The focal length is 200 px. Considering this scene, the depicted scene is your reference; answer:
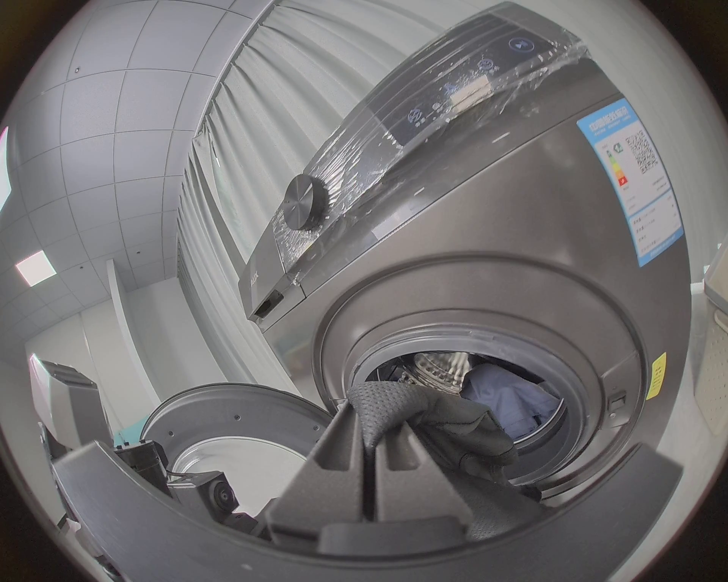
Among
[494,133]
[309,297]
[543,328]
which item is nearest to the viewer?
[494,133]

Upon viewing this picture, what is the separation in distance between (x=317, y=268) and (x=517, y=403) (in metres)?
0.426

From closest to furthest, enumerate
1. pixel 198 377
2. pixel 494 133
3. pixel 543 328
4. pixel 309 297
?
pixel 494 133
pixel 543 328
pixel 309 297
pixel 198 377

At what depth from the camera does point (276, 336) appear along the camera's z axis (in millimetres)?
338

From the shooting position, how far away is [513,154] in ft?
0.307

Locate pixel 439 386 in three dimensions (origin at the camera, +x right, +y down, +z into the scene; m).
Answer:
(0.216, 0.284, 0.521)

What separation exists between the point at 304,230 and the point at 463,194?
0.151 m

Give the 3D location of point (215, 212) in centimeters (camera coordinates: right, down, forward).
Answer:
(-132.5, -68.3, 140.6)

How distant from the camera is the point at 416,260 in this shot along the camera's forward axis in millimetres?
159

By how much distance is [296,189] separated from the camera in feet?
0.602

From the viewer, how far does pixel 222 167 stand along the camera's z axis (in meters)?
1.201

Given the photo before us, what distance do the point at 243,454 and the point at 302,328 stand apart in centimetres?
23.9

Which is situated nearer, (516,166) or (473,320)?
(516,166)

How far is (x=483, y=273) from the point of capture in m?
0.138

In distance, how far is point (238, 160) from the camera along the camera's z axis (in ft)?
3.559

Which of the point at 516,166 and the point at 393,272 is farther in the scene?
the point at 393,272

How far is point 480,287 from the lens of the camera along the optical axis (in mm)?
144

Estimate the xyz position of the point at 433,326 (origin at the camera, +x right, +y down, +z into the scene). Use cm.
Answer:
(6.4, 3.4, 17.9)

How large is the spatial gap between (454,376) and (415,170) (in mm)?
535

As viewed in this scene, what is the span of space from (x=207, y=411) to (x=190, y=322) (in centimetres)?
378.7

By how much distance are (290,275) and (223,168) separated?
1695 millimetres

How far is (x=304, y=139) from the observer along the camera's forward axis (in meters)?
0.797

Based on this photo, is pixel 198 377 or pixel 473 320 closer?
pixel 473 320
